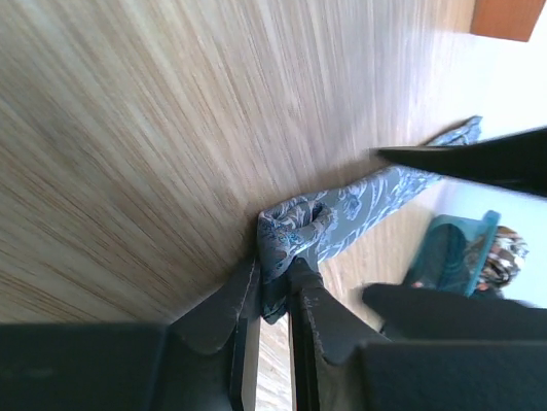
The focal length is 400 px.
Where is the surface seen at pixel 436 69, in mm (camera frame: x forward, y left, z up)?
(304, -123, 103)

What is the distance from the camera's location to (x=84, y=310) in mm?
91

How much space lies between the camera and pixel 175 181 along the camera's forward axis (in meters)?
0.102

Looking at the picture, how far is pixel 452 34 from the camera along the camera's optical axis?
309 millimetres

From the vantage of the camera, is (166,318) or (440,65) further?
(440,65)

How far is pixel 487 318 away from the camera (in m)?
0.147

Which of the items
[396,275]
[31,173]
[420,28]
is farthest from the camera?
[396,275]

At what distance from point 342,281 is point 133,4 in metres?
0.236

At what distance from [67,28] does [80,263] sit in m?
0.046

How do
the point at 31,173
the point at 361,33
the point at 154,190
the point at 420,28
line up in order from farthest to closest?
the point at 420,28
the point at 361,33
the point at 154,190
the point at 31,173

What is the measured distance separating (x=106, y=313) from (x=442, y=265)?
0.554 meters

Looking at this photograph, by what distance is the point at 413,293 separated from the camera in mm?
165

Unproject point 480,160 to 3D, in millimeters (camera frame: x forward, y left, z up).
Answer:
(118, -61, 13)

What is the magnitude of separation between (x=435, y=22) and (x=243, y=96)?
0.657ft

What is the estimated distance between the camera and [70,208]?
0.079m

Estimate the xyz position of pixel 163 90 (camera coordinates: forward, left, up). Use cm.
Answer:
(8.9, 2.4, 2.5)

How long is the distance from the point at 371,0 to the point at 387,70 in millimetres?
50

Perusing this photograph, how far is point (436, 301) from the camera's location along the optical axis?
6.23 inches

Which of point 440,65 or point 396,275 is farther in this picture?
point 396,275

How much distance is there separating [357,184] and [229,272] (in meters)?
0.093

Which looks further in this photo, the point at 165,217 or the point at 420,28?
the point at 420,28

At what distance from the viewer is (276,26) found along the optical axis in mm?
116

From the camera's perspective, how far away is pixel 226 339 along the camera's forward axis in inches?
2.86
